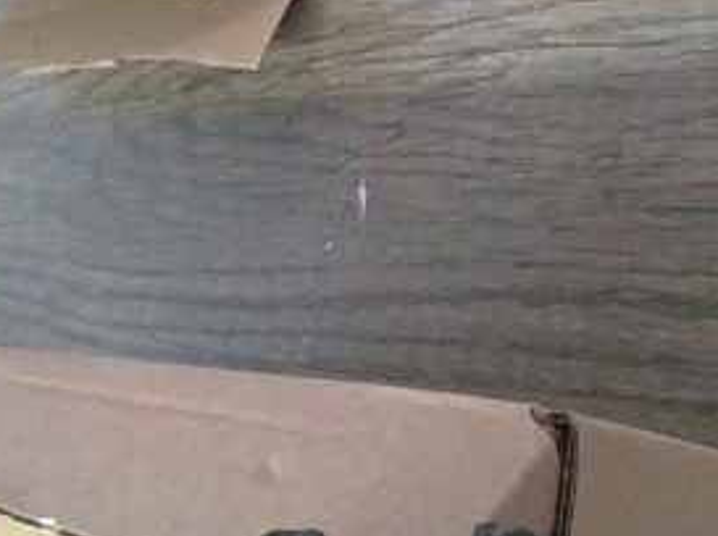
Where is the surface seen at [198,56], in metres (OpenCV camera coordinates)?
(-0.049, -0.065, 0.314)

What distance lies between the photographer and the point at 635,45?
0.824 feet

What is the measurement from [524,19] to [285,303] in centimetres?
11.0

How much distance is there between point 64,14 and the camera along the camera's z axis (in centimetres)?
37.3

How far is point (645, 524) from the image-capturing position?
122mm

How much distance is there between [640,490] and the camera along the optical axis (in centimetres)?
12.1

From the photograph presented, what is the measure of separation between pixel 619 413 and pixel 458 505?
0.151 metres

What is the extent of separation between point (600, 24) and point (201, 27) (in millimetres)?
127

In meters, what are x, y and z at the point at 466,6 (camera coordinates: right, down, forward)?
(0.031, -0.074, 0.287)

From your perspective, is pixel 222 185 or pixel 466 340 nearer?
pixel 466 340

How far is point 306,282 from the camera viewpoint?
310 mm

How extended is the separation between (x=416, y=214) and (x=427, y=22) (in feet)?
0.187

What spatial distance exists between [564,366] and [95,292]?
192mm

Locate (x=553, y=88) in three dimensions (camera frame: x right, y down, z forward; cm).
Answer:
(5.1, -4.7, 26.5)

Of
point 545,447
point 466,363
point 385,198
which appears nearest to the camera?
point 545,447

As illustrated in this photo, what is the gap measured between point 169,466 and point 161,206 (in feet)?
0.800

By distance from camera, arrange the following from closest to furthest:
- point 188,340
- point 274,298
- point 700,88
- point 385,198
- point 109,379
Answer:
point 109,379, point 700,88, point 385,198, point 274,298, point 188,340

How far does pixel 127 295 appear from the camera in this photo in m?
0.364

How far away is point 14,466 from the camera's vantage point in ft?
0.456

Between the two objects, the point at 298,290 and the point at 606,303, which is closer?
the point at 606,303

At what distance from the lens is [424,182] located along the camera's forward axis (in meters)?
0.287

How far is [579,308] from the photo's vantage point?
0.824ft

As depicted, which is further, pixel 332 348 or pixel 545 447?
pixel 332 348
